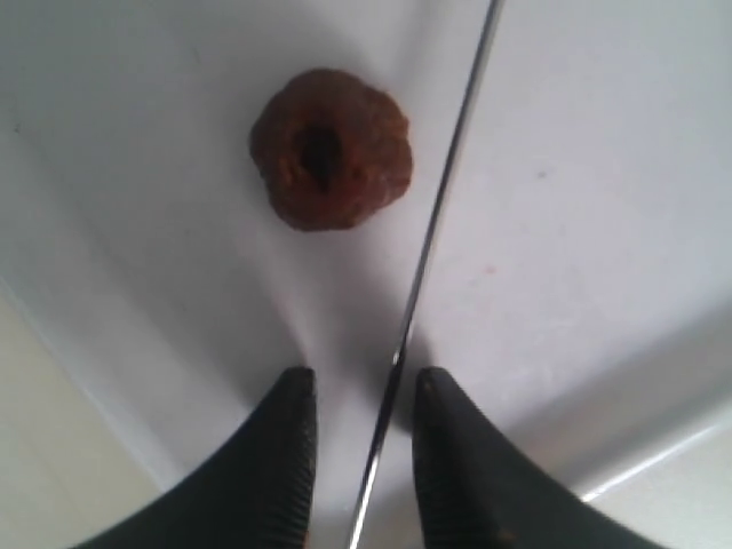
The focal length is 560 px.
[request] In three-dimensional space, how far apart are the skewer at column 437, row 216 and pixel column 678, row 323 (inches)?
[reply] around 2.4 in
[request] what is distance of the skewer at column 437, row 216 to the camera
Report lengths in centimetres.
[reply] around 12.0 cm
